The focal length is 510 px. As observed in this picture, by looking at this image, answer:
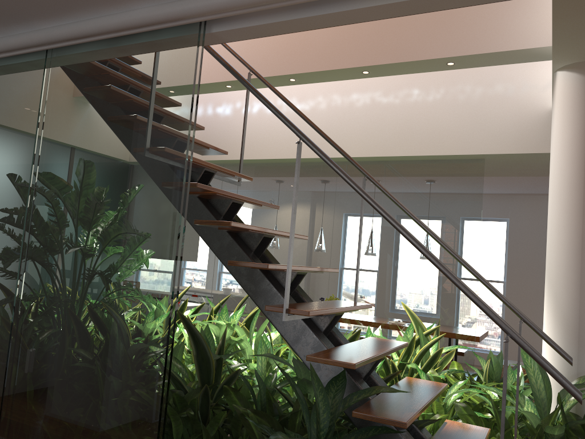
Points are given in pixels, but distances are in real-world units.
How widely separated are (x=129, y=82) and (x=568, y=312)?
2.44 metres

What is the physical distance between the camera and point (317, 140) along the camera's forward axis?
14.2ft

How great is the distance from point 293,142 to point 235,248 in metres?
2.20

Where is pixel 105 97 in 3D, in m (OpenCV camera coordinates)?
(-0.82, -0.54, 2.22)

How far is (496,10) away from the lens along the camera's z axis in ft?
9.97

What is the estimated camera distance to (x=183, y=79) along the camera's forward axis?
2.03 meters

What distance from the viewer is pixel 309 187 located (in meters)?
4.49

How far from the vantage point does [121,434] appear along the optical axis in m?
1.97

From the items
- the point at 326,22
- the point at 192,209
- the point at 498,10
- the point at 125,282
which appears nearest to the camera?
the point at 326,22

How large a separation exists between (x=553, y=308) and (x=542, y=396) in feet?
1.54

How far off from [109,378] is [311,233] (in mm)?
2617

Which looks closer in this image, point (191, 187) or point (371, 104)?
point (191, 187)

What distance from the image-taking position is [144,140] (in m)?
2.09

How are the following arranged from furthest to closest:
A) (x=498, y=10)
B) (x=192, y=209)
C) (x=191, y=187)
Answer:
1. (x=498, y=10)
2. (x=192, y=209)
3. (x=191, y=187)

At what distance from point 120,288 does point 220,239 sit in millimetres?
569

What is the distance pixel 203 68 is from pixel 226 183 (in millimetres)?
1231

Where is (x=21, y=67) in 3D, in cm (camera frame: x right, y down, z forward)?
(-135, -76, 252)

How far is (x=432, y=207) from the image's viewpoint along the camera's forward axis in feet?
13.1

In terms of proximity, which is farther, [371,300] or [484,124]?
[371,300]

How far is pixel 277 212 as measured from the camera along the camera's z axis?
461cm

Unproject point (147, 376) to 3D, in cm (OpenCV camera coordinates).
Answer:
(-56, 60, 194)

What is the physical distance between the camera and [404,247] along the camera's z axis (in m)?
4.04
